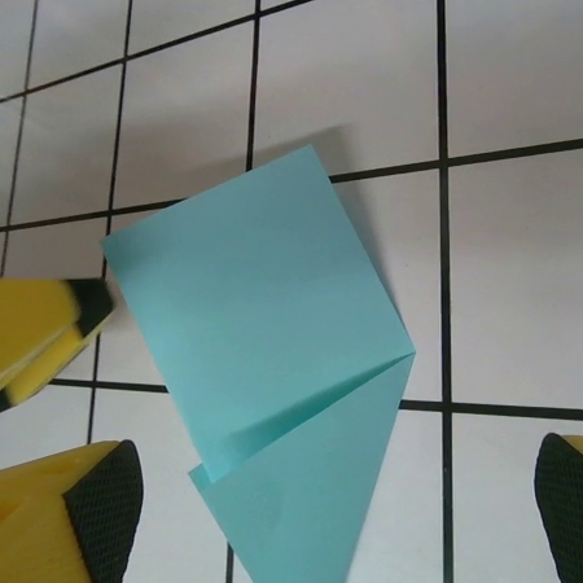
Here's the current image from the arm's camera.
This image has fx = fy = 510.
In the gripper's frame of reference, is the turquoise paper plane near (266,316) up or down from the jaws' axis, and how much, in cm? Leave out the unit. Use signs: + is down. 3.9
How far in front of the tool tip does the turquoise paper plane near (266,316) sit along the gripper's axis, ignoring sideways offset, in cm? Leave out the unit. 11.8
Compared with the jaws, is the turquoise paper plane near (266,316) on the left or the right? left
